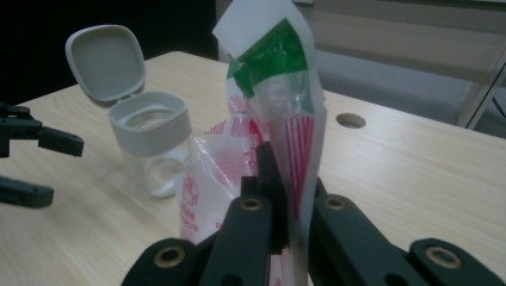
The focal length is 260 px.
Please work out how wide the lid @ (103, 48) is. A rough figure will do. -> 77 millimeters
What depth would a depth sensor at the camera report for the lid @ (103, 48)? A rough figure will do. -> 270 millimeters
